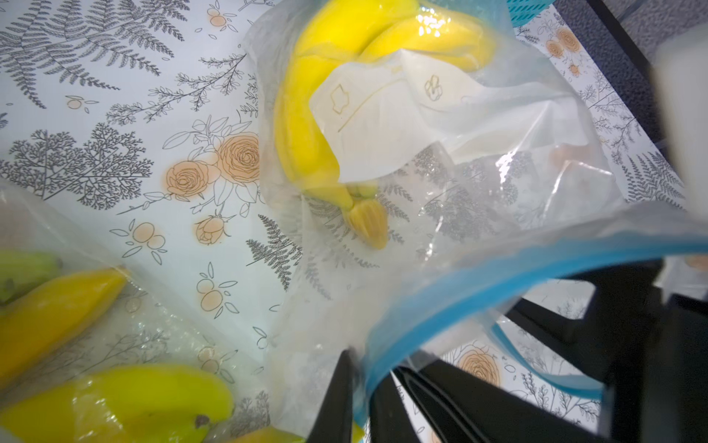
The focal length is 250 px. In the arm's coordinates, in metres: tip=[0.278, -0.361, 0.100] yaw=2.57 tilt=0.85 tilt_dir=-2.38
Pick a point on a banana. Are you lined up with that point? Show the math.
Banana: pixel (306, 114)
Going straight down, the gripper lands at: (326, 340)
Offset right in the picture: about -0.025 m
Offset up in the picture: about 0.117 m
Picture right, in the arm's axes = (cos(yaw), sin(yaw)) = (cos(2.57), sin(2.57)) = (-0.841, 0.541)
Picture up, in the arm's axes = (-sin(yaw), cos(yaw)) = (-0.541, -0.841)
Move = offset right * picture right + offset up * picture up = -0.025 * (-0.841, 0.541) + 0.117 * (-0.541, -0.841) = (-0.042, -0.112) m
New position = tip + move = (0.278, -0.361) + (-0.042, -0.112) = (0.236, -0.473) m
Distance to move = sqrt((-0.042)^2 + (-0.112)^2) = 0.120 m
Lined up (within 0.02 m)? 0.120 >= 0.02, so no
